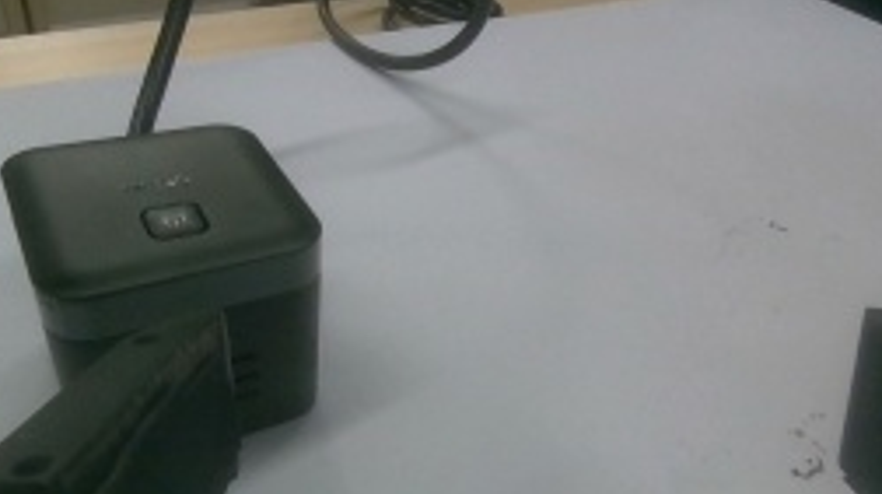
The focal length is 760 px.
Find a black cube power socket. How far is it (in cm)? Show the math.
Location: (169, 225)
Opposite edges: (39, 302), (316, 267)
Apparent size = √((316 − 39)² + (302 − 267)²) = 279 px
Physical size ≈ 5.6 cm
Depth = focal length × physical size ÷ apparent size = 760 × 5.6 ÷ 279 = 15.3 cm
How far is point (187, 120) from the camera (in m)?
0.308
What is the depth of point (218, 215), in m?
0.168
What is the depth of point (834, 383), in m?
0.244
